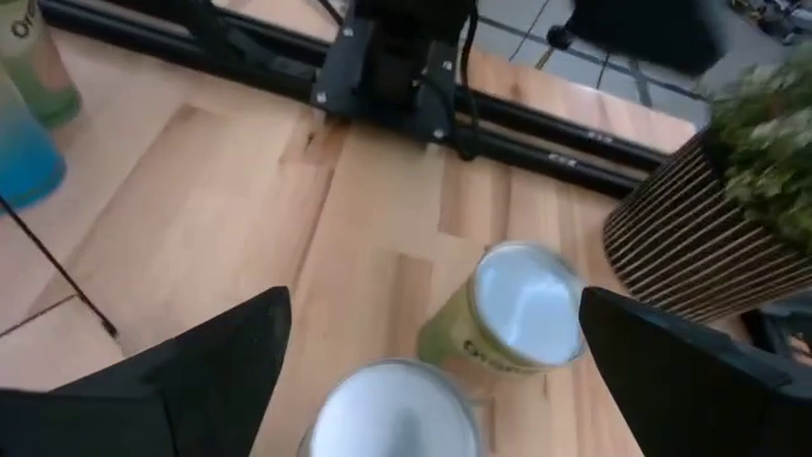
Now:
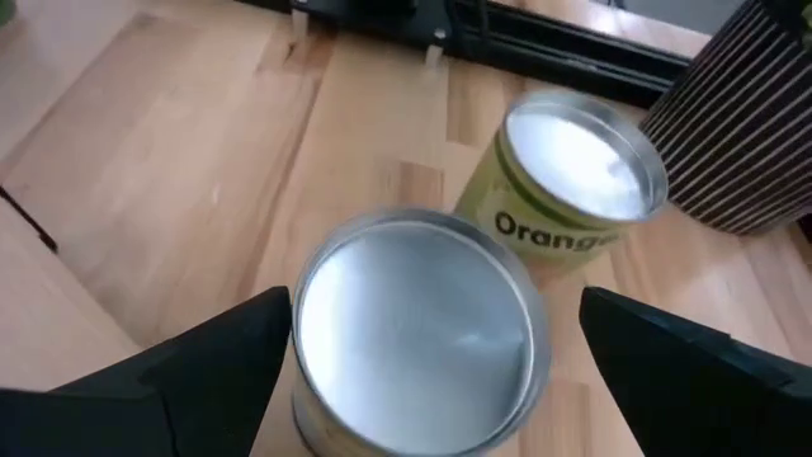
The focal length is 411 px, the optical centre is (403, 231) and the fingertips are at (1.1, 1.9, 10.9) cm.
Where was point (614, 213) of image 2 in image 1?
[546, 359]
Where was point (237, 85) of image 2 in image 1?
[262, 177]
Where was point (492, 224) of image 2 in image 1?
[462, 346]
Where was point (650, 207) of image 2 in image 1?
[574, 354]
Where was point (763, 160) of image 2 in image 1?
[700, 274]
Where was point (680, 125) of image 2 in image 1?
[638, 231]
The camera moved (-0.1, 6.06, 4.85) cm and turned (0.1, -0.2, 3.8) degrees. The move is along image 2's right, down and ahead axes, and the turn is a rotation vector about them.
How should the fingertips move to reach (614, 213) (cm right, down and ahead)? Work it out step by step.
Match in image 1: (546, 359)
Lens distortion: small
Corrected for the turn = (546, 359) rotated by (-0.1, 0.2, -3.8) degrees = (556, 350)
Disparity in y = 350 - 213 = 137 px
Pixels from centre = 350 - 231 = 119 px
Depth = (focal length * move down - pixels from centre * move ahead) / disparity = (411 * 6.06 - 119 * 4.85) / 137 = (2490.66 - 577.15) / 137 = 1913.51 / 137 = 14.0 cm
Right of the camera = (x - centre x) * depth / focal length = (614 - 403) * 14.0 / 411 = 7.2 cm
Down from the camera = (y - centre y) * depth / focal length = (213 - 231) * 14.0 / 411 = -0.6 cm
Offset = (right, down, depth) - fingertips = (7.2, -0.6, 14.0) - (1.1, 1.9, 10.9) = (6.1, -2.5, 3.1) cm
Between the fingers? no
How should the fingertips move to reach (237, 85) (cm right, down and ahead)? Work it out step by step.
Match in image 1: (262, 177)
Lens distortion: small
Corrected for the turn = (262, 177) rotated by (-0.1, 0.2, -3.8) degrees = (260, 187)
Disparity in y = 187 - 85 = 102 px
Pixels from centre = 187 - 231 = -44 px
Depth = (focal length * move down - pixels from centre * move ahead) / disparity = (411 * 6.06 - (-44) * 4.85) / 102 = (2490.66 - (-213.4)) / 102 = 2704.06 / 102 = 26.5 cm
Right of the camera = (x - centre x) * depth / focal length = (237 - 403) * 26.5 / 411 = -10.7 cm
Down from the camera = (y - centre y) * depth / focal length = (85 - 231) * 26.5 / 411 = -9.4 cm
Offset = (right, down, depth) - fingertips = (-10.7, -9.4, 26.5) - (1.1, 1.9, 10.9) = (-11.8, -11.3, 15.6) cm
Between the fingers? no
